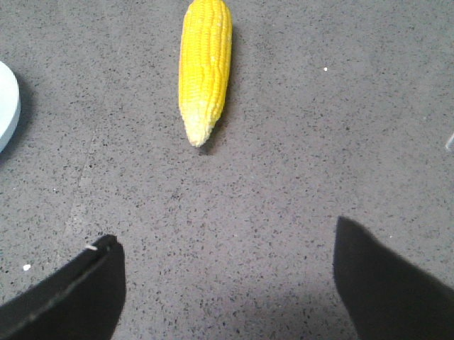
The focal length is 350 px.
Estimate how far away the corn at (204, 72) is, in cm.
32.9
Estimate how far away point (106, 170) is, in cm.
30.7
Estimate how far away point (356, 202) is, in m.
0.28
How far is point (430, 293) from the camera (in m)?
0.07
